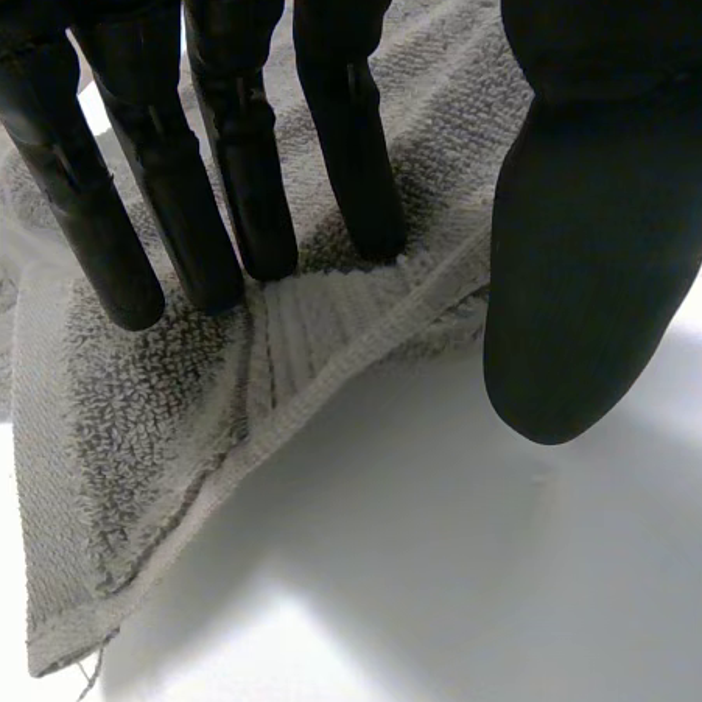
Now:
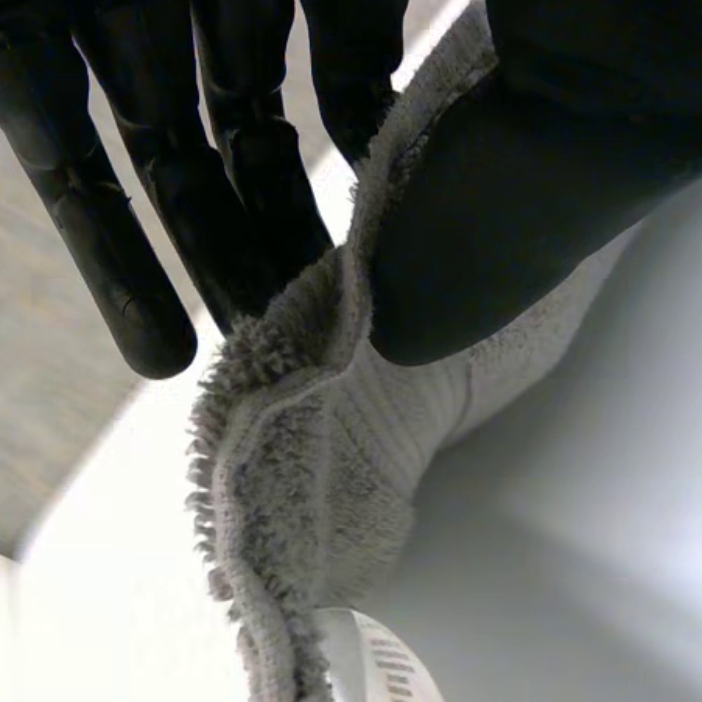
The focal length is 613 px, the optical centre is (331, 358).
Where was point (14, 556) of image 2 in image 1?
out of view
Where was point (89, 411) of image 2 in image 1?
out of view
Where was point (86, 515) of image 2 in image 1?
out of view
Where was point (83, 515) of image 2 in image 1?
out of view
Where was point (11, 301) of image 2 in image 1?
out of view
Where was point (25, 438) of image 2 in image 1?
out of view
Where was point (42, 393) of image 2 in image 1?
out of view
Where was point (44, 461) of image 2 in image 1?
out of view
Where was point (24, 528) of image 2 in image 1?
out of view
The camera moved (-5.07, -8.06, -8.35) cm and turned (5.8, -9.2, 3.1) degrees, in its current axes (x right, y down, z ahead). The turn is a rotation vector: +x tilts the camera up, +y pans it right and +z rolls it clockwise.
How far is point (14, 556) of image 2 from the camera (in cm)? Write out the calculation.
Same point in image 1: out of view, so can't triangulate
Estimated depth ~ 70.7 cm
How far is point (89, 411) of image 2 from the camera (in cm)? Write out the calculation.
Same point in image 1: out of view, so can't triangulate
Estimated depth ~ 73.7 cm
